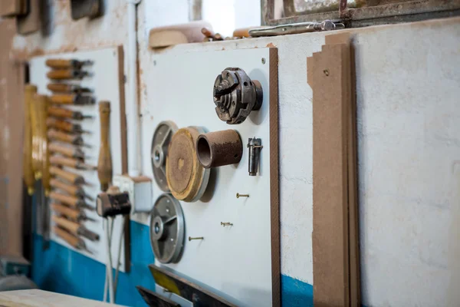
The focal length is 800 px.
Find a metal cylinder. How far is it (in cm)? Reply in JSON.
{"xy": [219, 148], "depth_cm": 154.7}
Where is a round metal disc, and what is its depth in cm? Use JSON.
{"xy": [167, 229], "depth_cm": 178.1}
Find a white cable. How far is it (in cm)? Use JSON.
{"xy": [109, 262], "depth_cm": 192.1}
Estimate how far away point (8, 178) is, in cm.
257.8
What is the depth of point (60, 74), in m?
2.159
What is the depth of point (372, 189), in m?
1.394
